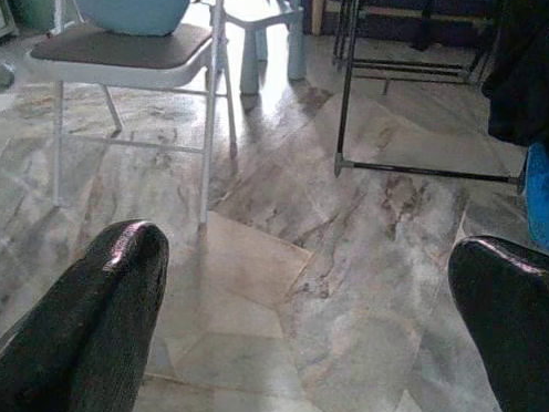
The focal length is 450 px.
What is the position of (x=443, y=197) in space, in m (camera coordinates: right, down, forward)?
(0.481, -0.023, 1.272)

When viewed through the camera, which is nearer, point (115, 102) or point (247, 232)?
point (247, 232)

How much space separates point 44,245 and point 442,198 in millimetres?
1051

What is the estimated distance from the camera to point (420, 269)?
41.82 inches

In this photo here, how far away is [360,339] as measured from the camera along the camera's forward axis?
915 mm

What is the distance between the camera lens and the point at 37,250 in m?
1.06

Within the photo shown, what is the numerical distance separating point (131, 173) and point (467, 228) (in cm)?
94.8

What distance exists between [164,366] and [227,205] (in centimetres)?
48.3

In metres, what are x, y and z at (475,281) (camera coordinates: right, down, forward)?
(0.041, 0.016, 0.091)

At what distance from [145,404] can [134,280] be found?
82.5 cm

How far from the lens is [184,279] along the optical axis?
3.338 feet

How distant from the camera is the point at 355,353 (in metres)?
0.89

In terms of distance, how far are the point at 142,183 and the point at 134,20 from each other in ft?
1.40

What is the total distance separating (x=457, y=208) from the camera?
123.6 centimetres

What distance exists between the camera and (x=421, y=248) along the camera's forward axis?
111.7cm

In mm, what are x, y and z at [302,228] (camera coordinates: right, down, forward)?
(72, 59, 1160)

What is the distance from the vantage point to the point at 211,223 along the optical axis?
116.3 cm

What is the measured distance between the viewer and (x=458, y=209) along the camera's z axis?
1232 mm

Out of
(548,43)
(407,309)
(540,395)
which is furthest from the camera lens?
(407,309)

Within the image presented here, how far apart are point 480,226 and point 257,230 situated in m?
0.60

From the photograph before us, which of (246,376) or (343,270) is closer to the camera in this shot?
(246,376)

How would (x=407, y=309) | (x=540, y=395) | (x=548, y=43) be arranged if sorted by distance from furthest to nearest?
(x=407, y=309), (x=548, y=43), (x=540, y=395)

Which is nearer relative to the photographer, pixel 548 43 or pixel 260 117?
pixel 548 43
